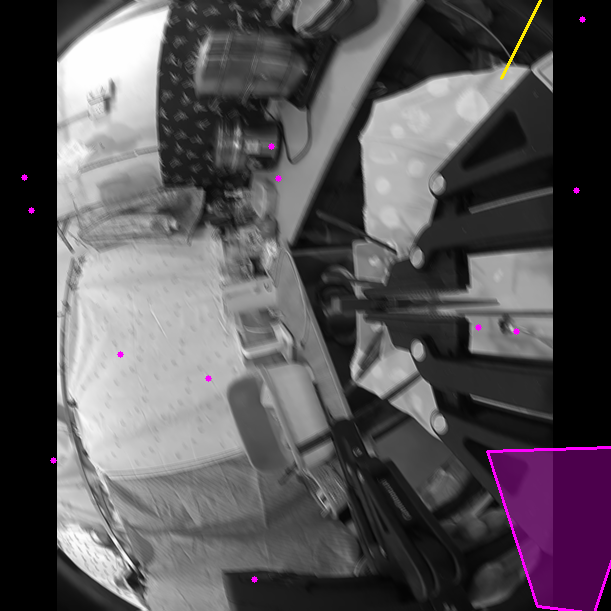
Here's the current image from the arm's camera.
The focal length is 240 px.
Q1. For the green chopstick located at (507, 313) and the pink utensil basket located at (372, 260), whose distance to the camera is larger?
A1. My answer is the pink utensil basket.

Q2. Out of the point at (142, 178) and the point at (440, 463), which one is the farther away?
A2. the point at (142, 178)

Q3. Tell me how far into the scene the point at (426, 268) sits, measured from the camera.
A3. 7.5 centimetres.

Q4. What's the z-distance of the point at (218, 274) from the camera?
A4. 116.3 centimetres.

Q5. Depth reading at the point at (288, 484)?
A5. Maybe 80.8 centimetres.

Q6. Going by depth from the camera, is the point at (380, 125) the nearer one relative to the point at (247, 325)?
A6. yes

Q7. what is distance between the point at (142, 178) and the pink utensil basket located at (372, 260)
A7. It's about 130.6 centimetres.

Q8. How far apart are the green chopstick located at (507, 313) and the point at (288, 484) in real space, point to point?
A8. Approximately 102.0 centimetres.

